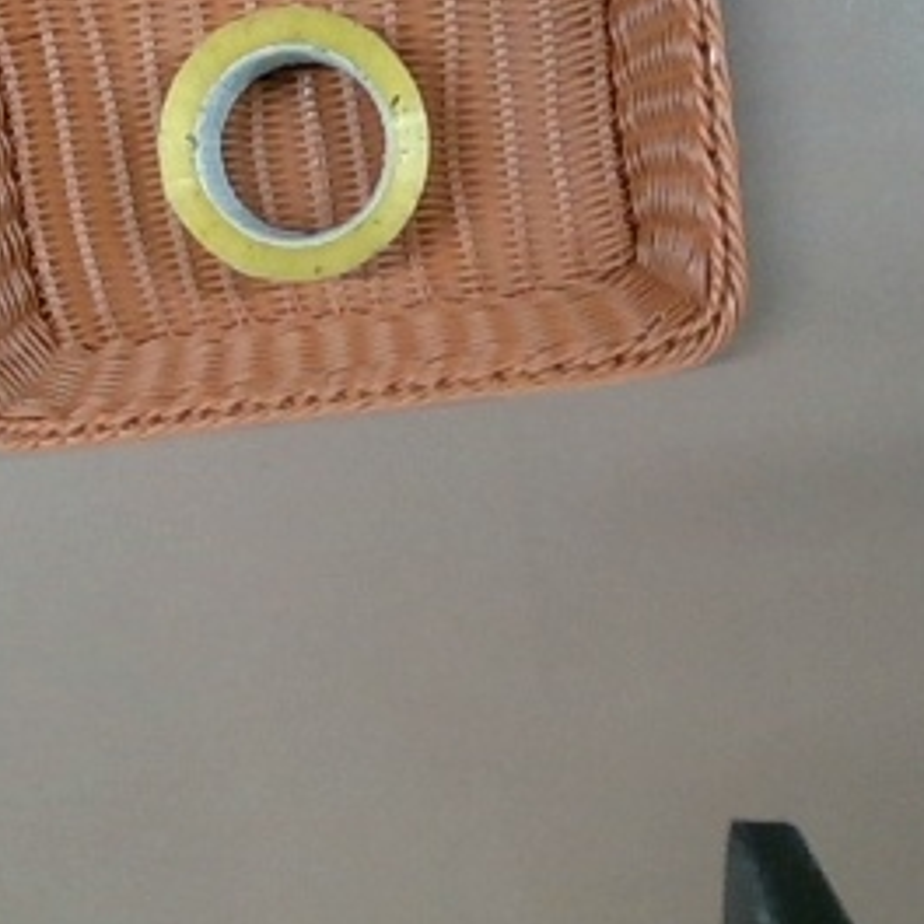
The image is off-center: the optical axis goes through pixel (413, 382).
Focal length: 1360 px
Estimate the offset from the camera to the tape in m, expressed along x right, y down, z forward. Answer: (-0.065, -0.140, 0.561)
